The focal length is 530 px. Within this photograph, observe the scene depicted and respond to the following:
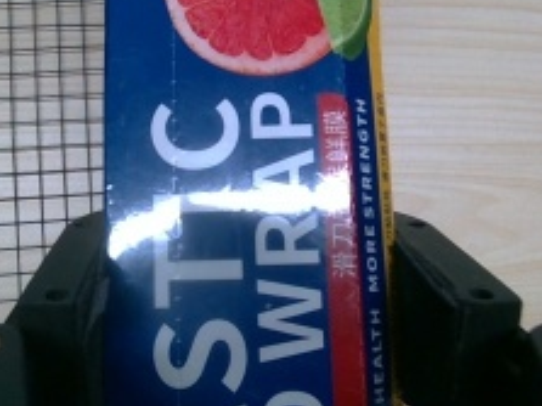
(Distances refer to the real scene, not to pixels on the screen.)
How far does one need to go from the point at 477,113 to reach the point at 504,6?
0.218 feet

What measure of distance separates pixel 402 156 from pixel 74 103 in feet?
0.59

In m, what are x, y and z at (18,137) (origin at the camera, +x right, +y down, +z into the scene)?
(-0.131, -0.034, 0.258)

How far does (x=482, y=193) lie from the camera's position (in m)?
0.31

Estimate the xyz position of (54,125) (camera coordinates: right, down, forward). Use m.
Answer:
(-0.113, -0.041, 0.263)

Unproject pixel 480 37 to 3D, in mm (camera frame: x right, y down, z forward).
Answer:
(117, -94, 322)

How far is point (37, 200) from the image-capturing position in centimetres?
25.7

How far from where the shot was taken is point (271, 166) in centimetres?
7.7

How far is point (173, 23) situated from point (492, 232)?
0.27m

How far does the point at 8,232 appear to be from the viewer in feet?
0.83

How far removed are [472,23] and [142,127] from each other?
29.5 centimetres

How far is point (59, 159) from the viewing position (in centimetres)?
26.1

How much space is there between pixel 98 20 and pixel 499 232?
0.811ft

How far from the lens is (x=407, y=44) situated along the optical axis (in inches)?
12.28

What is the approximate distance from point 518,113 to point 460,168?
0.05 metres

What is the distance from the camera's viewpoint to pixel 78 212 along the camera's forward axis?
0.856ft

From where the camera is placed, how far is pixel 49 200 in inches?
10.16

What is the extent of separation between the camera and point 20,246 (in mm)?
252
